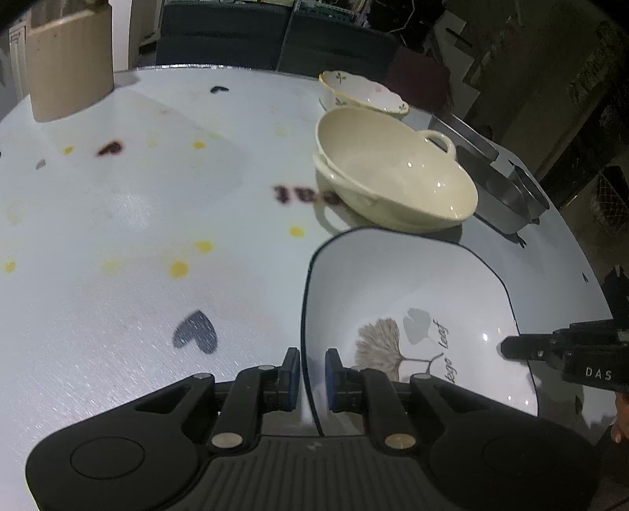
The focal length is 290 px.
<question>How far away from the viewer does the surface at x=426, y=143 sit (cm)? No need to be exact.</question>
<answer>31 cm.</answer>
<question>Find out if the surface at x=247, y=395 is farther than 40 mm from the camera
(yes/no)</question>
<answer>Yes.</answer>
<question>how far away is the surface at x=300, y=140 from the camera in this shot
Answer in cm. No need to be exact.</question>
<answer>32 cm.</answer>
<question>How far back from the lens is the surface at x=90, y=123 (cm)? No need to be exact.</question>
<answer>25 cm.</answer>
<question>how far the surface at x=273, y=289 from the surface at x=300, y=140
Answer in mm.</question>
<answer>209 mm.</answer>
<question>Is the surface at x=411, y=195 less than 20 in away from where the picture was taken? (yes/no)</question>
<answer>Yes.</answer>
